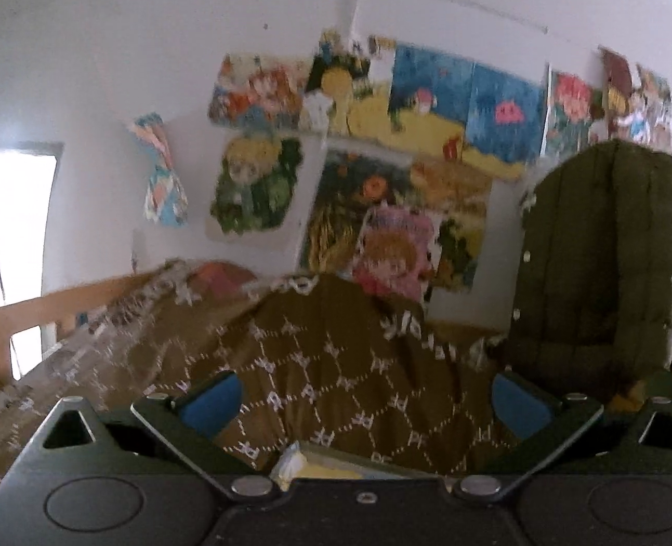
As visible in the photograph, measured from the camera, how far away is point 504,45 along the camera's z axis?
107.0 centimetres

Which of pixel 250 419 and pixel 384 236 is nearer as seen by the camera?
pixel 250 419

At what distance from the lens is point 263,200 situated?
3.897 ft

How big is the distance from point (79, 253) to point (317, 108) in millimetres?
1027

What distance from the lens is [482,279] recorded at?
1.150 meters

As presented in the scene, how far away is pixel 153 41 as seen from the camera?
116.8 centimetres

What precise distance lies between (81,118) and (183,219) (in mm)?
702

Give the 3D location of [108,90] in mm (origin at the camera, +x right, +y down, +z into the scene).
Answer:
(-895, -702, 1199)

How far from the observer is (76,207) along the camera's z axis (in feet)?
4.092

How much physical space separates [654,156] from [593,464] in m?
0.963

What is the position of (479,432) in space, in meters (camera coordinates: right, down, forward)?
(0.245, 0.278, 0.604)

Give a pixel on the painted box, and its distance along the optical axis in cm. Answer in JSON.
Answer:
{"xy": [311, 463], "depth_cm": 55.7}

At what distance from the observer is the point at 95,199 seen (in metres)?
1.238

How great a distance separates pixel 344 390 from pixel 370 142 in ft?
2.560

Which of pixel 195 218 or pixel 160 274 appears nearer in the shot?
pixel 160 274

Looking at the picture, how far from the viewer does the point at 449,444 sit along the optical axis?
1.932ft

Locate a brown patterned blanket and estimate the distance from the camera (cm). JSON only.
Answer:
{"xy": [342, 369], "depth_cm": 68.6}

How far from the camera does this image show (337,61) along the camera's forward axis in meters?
1.123

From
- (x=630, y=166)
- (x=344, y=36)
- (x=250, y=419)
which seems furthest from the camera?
(x=344, y=36)

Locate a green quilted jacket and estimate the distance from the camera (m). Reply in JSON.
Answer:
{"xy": [607, 276], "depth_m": 0.680}
